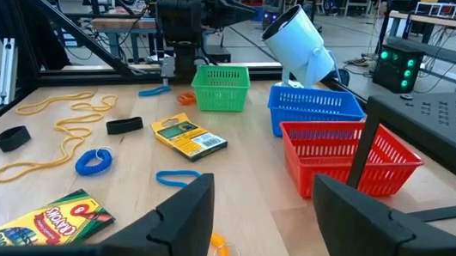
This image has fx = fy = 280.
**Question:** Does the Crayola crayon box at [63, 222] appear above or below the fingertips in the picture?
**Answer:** Below

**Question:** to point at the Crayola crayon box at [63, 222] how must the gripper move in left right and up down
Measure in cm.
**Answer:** 19.1cm to the left / 12.5cm down

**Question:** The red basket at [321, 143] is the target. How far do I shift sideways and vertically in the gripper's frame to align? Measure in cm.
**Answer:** 10.9cm to the right / 9.7cm down

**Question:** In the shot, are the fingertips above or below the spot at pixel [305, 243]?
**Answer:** Above

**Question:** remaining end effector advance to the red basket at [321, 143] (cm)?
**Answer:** 29.1cm

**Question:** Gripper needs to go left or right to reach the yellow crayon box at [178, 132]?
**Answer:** Left

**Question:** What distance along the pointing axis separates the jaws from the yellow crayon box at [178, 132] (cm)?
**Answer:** 33.8cm

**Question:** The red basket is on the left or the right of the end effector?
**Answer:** Right

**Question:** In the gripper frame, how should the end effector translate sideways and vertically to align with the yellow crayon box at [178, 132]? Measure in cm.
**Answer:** 11.5cm to the left / 9.8cm down

